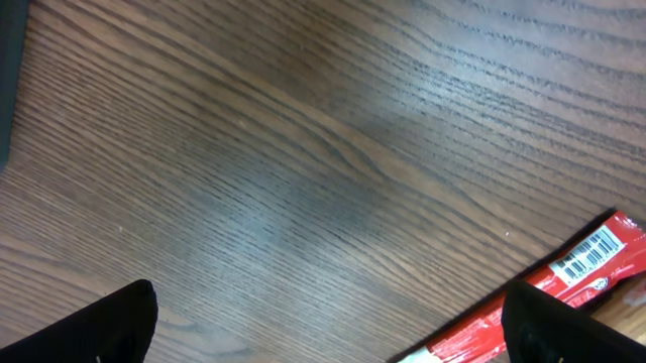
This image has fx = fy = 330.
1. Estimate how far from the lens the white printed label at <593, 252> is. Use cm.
16.4 centimetres
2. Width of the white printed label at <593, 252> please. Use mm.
15 millimetres
